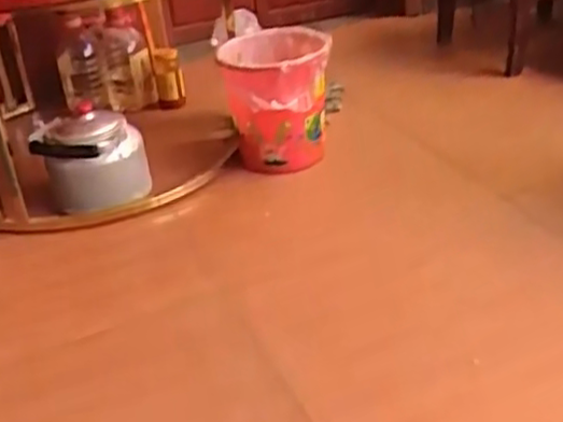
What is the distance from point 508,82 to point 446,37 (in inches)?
12.61

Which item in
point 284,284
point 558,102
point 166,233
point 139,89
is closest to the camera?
point 284,284

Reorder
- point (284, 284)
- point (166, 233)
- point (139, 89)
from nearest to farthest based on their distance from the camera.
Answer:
point (284, 284) → point (166, 233) → point (139, 89)

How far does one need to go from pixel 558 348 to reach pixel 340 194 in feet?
1.566

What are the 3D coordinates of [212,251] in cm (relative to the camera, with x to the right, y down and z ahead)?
(-12.4, 7.2, 133.9)

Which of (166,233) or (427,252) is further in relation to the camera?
(166,233)

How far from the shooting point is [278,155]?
1583 mm

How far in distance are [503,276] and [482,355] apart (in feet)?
0.563

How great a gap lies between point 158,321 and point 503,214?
2.016ft

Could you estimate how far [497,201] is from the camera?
4.364 ft

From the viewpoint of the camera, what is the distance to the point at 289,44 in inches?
64.58

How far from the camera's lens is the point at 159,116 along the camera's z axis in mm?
1985

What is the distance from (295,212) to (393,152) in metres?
0.244

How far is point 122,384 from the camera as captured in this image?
1107mm

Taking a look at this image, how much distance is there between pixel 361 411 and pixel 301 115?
2.330 feet

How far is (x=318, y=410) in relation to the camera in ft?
3.448

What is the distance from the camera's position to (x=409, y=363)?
1.091 m

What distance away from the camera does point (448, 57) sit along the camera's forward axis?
2.121 meters

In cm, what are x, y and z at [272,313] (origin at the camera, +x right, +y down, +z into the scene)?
(-1.4, 16.6, 120.5)

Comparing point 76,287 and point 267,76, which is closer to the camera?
point 76,287

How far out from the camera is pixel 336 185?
4.576ft

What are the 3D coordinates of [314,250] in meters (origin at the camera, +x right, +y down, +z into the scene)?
(0.057, 0.068, 1.292)

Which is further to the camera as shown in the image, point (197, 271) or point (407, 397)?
point (197, 271)
